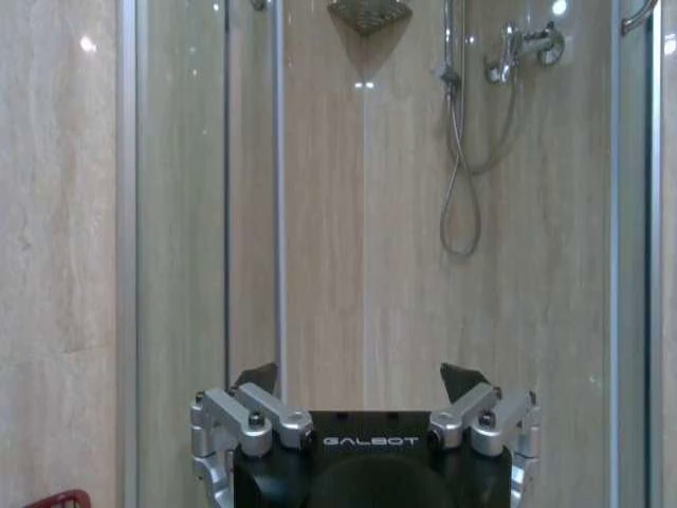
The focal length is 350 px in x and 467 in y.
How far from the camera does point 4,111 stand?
599 millimetres

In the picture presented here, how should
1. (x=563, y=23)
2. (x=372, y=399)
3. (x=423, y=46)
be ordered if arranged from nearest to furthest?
(x=563, y=23)
(x=423, y=46)
(x=372, y=399)

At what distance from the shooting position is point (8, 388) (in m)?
0.606

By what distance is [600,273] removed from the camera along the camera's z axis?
863 millimetres

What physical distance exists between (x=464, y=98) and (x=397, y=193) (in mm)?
319

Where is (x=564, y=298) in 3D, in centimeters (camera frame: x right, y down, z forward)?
(58.7, 7.4, 91.6)

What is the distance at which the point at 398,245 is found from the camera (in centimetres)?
124.3

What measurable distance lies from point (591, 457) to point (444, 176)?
0.705 meters

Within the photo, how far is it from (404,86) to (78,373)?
112.6 centimetres

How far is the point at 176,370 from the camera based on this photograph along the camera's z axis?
804 millimetres

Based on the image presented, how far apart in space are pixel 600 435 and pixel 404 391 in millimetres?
556

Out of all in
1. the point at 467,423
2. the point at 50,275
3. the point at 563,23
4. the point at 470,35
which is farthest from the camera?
the point at 470,35

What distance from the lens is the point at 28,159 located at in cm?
62.1

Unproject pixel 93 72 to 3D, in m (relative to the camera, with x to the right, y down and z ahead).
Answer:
(-0.509, -0.289, 0.693)

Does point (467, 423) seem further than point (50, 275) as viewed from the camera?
No

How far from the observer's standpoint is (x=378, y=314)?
1296mm

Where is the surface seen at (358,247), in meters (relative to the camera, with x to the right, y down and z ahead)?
(0.055, -0.043, 1.339)

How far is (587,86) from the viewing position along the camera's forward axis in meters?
0.886

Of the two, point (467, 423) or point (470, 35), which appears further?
point (470, 35)

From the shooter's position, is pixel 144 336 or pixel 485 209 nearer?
pixel 144 336

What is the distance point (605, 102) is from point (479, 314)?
20.42 inches

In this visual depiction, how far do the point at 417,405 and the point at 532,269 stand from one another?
0.500m

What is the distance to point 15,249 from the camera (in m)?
0.609
